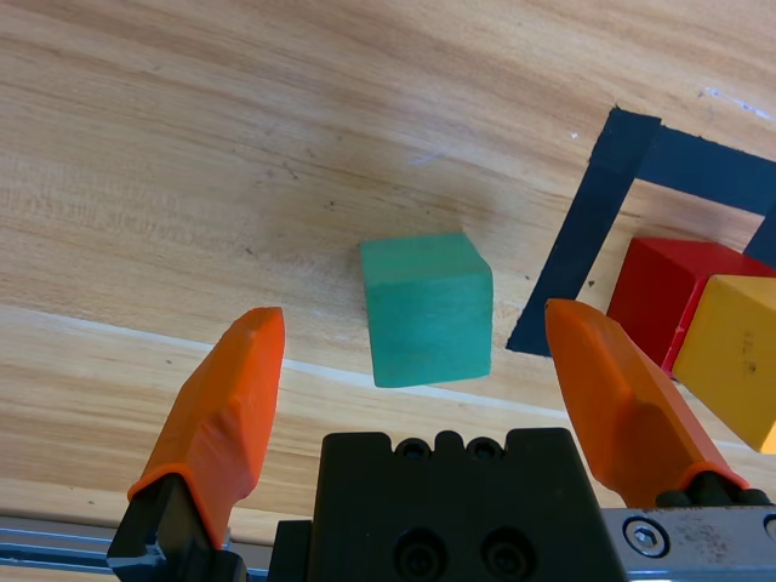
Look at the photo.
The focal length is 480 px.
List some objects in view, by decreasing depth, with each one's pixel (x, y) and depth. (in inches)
dark blue tape: [762, 247], 7.8 in
dark blue tape: [694, 165], 7.1 in
dark blue tape: [620, 150], 6.9 in
red cube: [657, 292], 6.8 in
green cube: [429, 300], 5.9 in
yellow cube: [726, 358], 5.8 in

